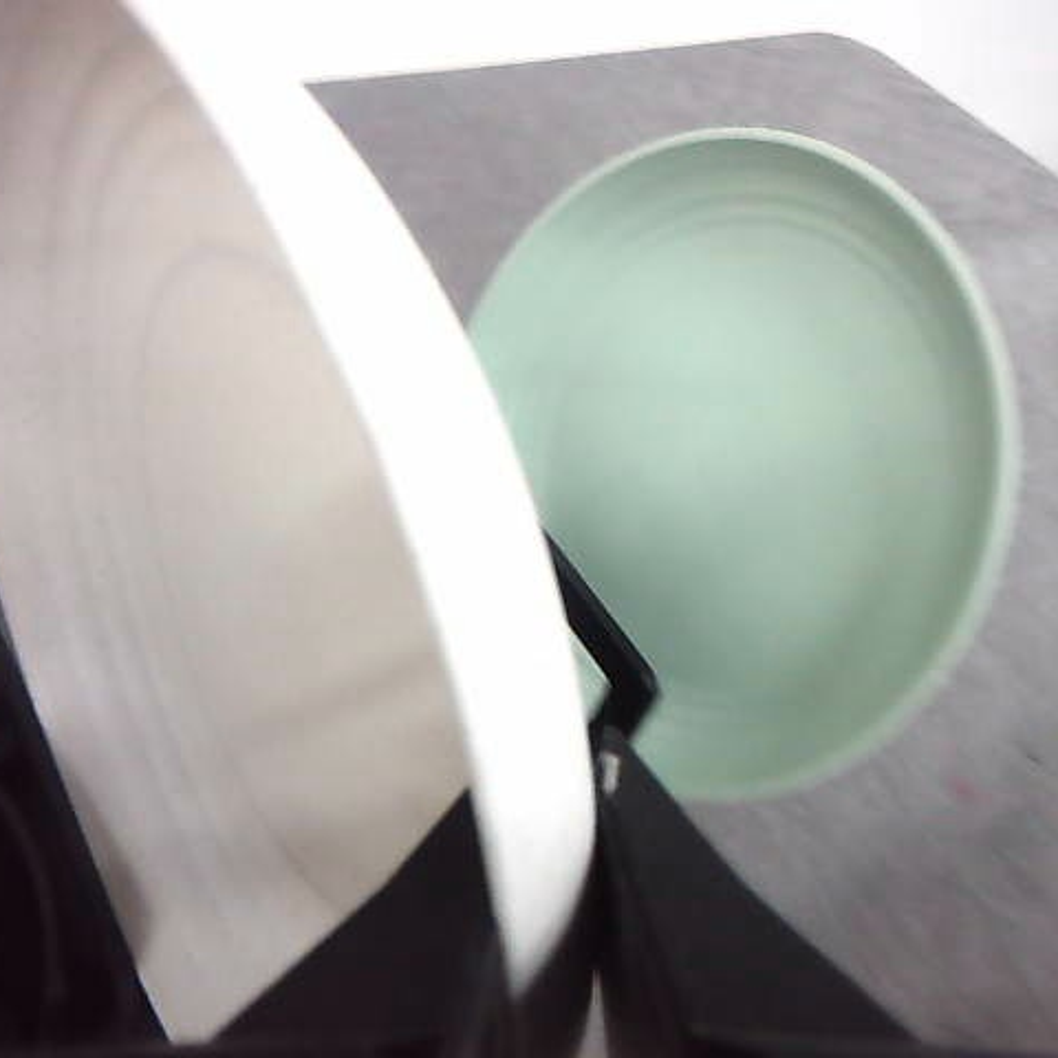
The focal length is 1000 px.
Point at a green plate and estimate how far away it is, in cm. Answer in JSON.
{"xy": [737, 340], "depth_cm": 32.3}
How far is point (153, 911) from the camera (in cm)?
22.4
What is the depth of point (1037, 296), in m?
0.645
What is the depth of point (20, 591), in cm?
23.8
